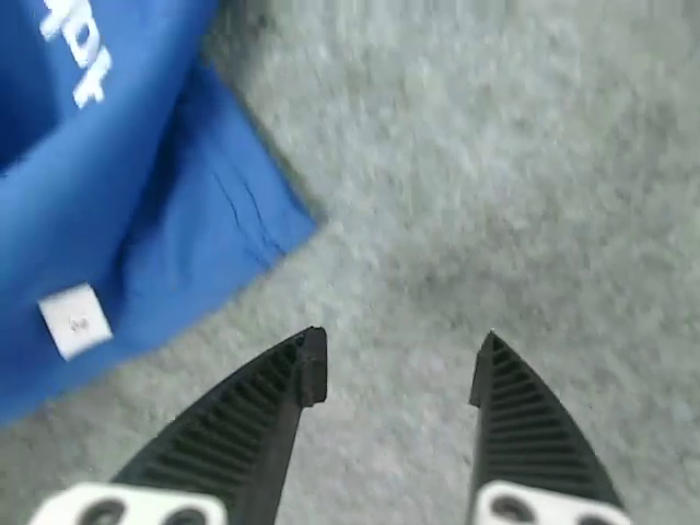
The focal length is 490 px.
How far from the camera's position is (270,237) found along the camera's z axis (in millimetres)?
148

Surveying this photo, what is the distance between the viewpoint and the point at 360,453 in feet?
0.559

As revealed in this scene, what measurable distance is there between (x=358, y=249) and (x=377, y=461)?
2.97 inches

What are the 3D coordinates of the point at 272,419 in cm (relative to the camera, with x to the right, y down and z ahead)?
(-1.7, 3.1, 9.7)

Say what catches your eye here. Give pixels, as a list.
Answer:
- white tag [74, 324]

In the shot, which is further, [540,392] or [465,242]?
[465,242]

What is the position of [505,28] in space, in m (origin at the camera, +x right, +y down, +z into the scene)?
(0.041, -0.065, 0.138)

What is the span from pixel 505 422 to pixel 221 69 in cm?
11.7

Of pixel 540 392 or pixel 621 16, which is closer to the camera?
pixel 540 392

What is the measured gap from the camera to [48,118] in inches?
5.46

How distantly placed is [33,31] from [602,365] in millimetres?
197

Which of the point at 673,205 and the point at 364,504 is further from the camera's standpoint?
the point at 364,504

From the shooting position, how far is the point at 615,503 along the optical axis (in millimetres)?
75

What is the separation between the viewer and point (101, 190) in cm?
11.7

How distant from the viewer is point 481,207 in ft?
0.494

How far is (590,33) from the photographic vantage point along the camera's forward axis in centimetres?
13.9

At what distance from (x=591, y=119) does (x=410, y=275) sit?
0.229 ft

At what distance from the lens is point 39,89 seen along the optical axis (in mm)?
137
